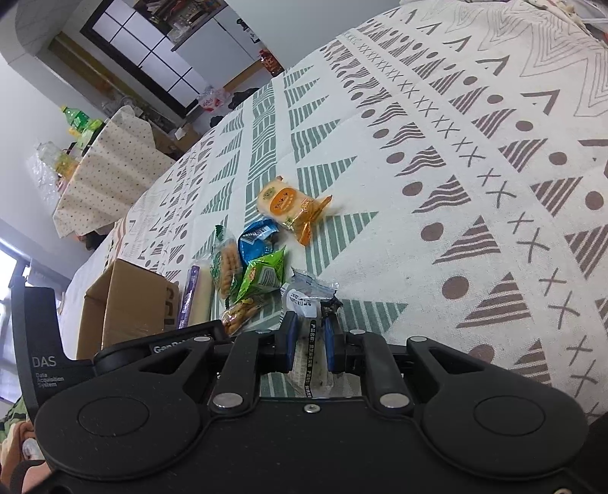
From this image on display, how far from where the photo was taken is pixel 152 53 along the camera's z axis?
2.190 metres

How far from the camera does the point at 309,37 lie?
3.928 feet

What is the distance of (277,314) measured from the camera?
9.23 inches

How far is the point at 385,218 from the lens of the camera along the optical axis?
0.216 meters

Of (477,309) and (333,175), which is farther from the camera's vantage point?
(333,175)

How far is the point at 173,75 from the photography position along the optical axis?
2.492 m

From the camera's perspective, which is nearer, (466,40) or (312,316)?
(312,316)

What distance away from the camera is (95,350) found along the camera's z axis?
0.993 feet

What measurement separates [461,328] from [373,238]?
0.315ft

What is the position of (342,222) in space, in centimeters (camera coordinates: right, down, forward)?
(2.6, -2.4, 24.1)

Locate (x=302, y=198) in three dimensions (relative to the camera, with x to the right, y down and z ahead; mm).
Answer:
(-8, -45, 247)

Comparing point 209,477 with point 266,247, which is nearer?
point 209,477

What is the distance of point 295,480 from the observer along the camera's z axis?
0.035 meters

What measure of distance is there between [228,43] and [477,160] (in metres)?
2.701

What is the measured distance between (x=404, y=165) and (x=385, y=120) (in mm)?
78

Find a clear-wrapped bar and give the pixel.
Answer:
(308, 304)

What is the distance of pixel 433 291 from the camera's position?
16.8 centimetres

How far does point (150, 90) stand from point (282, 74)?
311.1 cm
